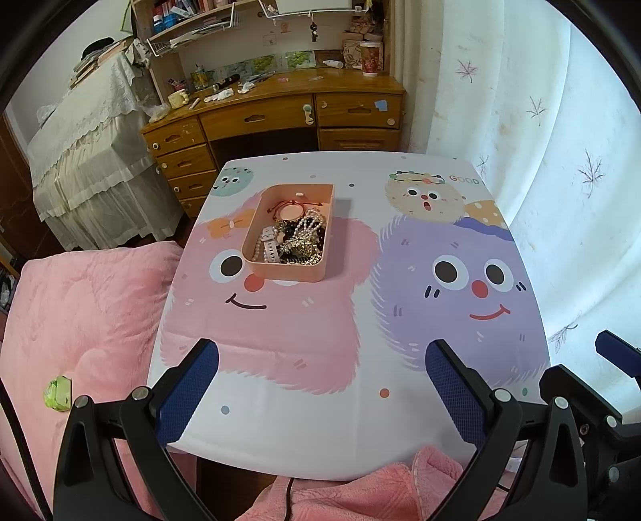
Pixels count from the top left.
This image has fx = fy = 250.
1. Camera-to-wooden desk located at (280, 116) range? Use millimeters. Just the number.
832
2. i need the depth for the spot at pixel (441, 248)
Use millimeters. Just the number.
389
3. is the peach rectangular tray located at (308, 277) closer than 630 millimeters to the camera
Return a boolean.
true
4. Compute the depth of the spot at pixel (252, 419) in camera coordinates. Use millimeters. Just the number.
274
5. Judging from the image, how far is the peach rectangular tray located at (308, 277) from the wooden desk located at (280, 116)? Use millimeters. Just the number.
791
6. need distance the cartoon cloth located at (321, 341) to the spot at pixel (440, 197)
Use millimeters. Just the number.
376
